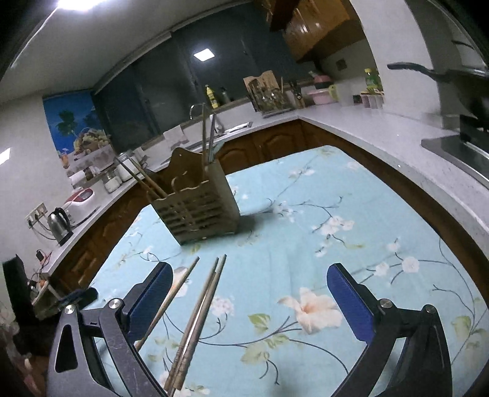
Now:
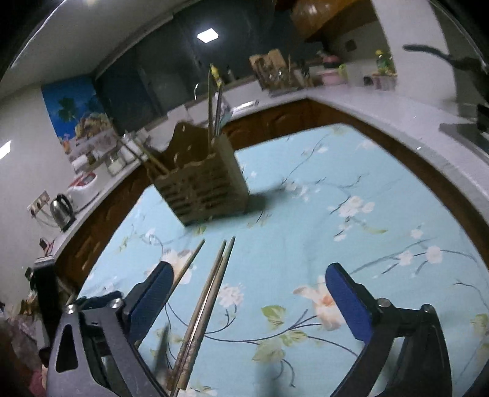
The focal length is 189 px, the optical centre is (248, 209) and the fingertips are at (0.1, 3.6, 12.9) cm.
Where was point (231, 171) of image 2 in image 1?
[224, 195]
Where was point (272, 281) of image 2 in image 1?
[259, 293]
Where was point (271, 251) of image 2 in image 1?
[259, 267]
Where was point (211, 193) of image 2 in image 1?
[205, 215]
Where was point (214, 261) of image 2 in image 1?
[207, 276]
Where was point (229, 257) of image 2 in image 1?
[221, 272]
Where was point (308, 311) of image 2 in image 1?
[290, 317]
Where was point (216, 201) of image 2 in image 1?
[210, 222]
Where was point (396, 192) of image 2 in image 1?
[376, 210]
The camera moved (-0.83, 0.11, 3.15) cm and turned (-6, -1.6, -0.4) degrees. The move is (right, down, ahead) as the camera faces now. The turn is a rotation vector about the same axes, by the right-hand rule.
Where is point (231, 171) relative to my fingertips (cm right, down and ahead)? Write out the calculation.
In image 1: (224, 195)
Lens distortion: small
With the camera's turn undone = (224, 195) rotated by (6, 1.6, 0.4) degrees = (229, 175)
Disparity in y = 175 - 171 = 4 px, too small to triangulate
Depth by eye ~ 30.2 cm
Right of the camera = (x - centre x) * depth / focal length = (231 - 248) * 30.2 / 189 = -2.7 cm
Down from the camera = (y - centre y) * depth / focal length = (171 - 209) * 30.2 / 189 = -6.1 cm
From the fingertips = (right, down, depth) - fingertips = (-2.7, -6.1, 30.2) - (0.1, 3.6, 12.9) = (-2.8, -9.7, 17.3) cm
If I closed now, would that point be between the fingertips? no
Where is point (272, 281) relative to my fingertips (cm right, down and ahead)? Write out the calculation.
In image 1: (259, 293)
Lens distortion: too large to triangulate
Depth by eye ~ 20.6 cm
Right of the camera ~ 2.8 cm
Down from the camera ~ 8.4 cm
From the fingertips = (right, down, depth) - fingertips = (2.8, 8.4, 20.6) - (0.1, 3.6, 12.9) = (2.7, 4.8, 7.7) cm
If I closed now, would that point be between the fingertips? no
